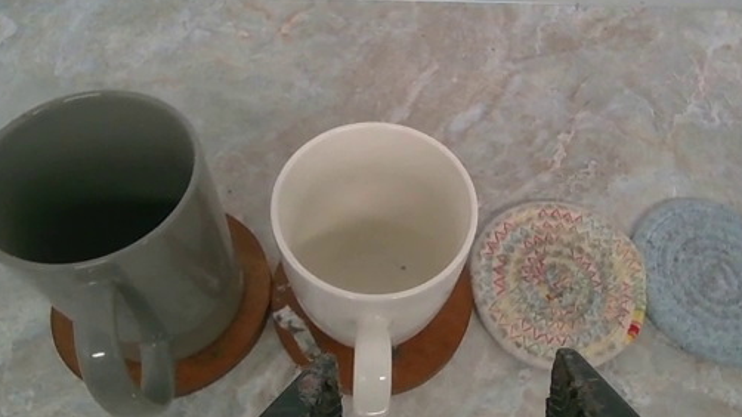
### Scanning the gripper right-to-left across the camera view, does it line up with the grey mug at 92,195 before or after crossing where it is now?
after

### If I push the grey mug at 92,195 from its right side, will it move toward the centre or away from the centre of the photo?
away from the centre

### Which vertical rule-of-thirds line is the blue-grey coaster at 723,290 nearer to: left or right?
right

